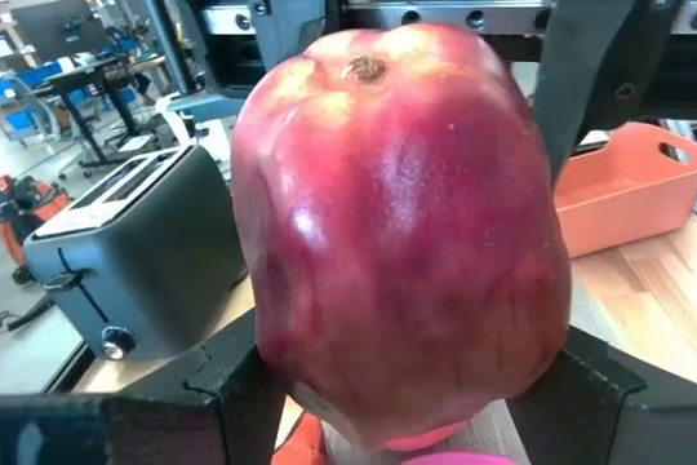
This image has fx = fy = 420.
Input: I'm curious how wide the red apple is.
[A] 94 millimetres
[B] 53 millimetres
[C] 166 millimetres
[D] 30 millimetres
Output: B
